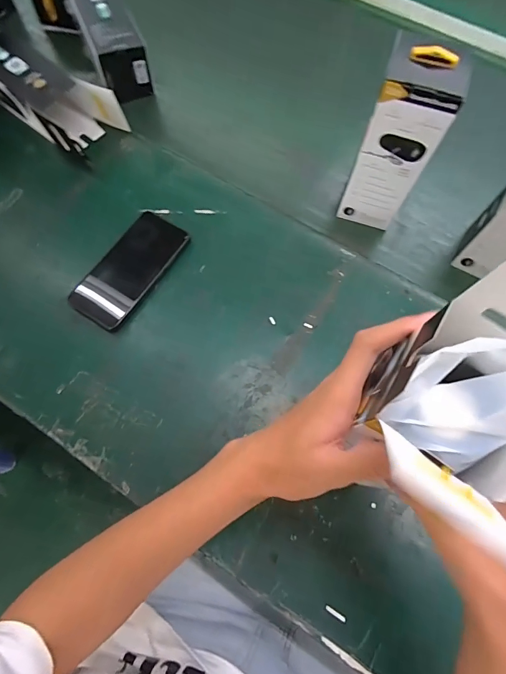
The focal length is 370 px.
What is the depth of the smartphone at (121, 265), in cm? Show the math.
Opposite edges: (171, 223), (88, 319)
Physical size parallel to the image plane ≈ 16.2 cm
Size in the image = √((171 − 88)² + (319 − 223)²) = 127 px
Distance = focal length × physical size ÷ size in the image = 370 × 16.2 ÷ 127 = 47.2 cm
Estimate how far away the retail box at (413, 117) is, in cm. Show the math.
Opposite edges: (438, 44), (375, 228)
Physical size parallel to the image plane ≈ 22.7 cm
Size in the image = √((438 − 375)² + (228 − 44)²) = 194 px
Distance = focal length × physical size ÷ size in the image = 370 × 22.7 ÷ 194 = 43.3 cm
